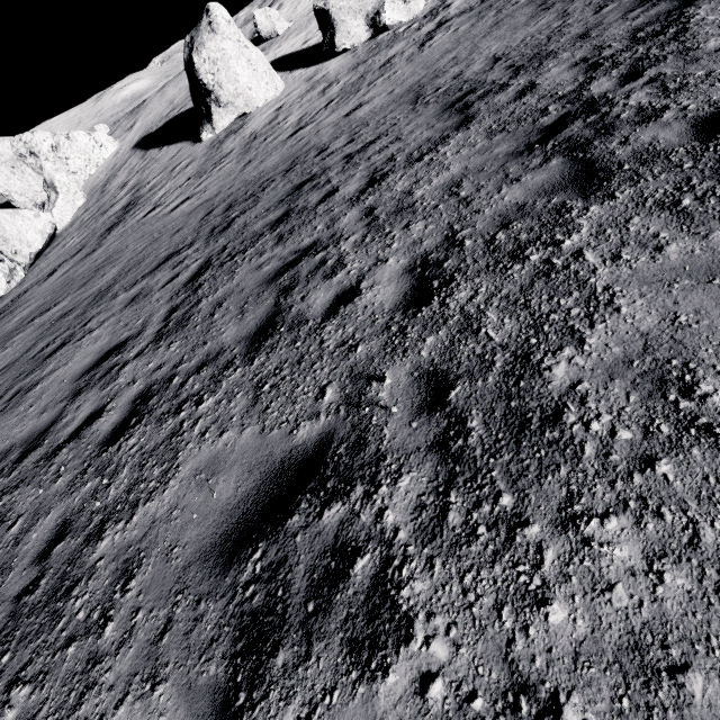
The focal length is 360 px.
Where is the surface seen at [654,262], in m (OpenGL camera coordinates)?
(2.22, 0.73, -2.71)

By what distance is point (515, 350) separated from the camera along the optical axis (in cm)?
273

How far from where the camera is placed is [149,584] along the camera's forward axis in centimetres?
277

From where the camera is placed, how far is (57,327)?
32.8ft

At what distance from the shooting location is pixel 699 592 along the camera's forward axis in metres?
1.49

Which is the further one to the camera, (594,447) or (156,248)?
(156,248)

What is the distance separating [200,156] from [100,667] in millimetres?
22760

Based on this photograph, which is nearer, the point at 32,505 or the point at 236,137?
the point at 32,505

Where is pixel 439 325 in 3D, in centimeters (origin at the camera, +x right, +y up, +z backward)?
(73, 31, -330)

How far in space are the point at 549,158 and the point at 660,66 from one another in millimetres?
2285

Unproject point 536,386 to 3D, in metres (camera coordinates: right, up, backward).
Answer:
(1.19, -0.18, -2.44)

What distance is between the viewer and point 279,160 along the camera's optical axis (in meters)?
12.2

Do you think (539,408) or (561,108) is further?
(561,108)

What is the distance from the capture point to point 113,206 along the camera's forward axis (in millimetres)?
22500

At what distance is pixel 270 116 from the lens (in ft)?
60.7

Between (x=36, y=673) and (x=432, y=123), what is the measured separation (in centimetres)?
991

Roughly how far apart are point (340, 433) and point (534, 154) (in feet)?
14.9

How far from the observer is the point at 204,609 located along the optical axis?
95.5 inches

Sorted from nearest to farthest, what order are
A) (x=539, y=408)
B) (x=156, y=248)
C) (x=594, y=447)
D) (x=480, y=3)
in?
1. (x=594, y=447)
2. (x=539, y=408)
3. (x=156, y=248)
4. (x=480, y=3)

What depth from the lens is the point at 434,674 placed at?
1.69 m

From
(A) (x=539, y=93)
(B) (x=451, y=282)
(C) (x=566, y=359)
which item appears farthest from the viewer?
(A) (x=539, y=93)

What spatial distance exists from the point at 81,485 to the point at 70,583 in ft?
4.26

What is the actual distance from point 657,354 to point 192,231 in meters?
11.6
